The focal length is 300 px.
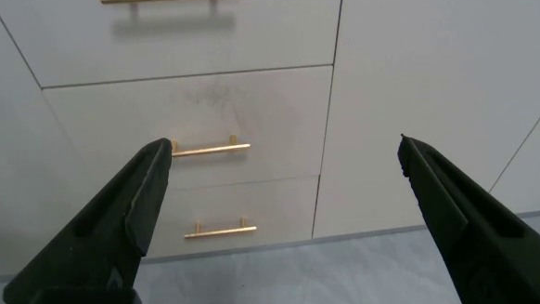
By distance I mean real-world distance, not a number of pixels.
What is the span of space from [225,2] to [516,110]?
0.555 m

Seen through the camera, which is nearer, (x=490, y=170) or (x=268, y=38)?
(x=268, y=38)

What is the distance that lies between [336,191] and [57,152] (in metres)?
0.497

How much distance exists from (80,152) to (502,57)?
2.182 feet

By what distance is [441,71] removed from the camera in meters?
0.468

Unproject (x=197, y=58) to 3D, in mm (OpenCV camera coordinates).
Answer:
(-93, -120, 386)

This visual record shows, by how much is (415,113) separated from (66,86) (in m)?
0.527

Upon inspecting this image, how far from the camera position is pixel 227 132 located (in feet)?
1.556

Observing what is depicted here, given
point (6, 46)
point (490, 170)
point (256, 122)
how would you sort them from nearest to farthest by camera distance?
1. point (6, 46)
2. point (256, 122)
3. point (490, 170)

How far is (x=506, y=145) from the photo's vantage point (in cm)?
63.0

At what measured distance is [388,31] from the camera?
40.8 centimetres

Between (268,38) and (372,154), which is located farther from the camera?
(372,154)

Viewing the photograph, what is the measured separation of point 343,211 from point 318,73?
0.363 metres

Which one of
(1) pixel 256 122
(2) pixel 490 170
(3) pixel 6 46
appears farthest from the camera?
(2) pixel 490 170

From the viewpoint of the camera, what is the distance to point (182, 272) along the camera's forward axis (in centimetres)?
72.8

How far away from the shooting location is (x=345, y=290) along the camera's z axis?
696mm

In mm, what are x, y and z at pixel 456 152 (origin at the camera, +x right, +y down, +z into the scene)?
(372, 0, 609)

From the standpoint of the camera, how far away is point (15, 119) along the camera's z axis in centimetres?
39.9

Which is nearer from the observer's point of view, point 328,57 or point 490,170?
point 328,57

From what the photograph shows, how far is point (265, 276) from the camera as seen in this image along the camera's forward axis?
0.720 meters

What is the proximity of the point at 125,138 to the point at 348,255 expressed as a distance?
579mm

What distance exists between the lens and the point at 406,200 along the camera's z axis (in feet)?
2.294

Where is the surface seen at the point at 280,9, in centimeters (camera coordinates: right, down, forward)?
(1.3, -17.1, 36.5)
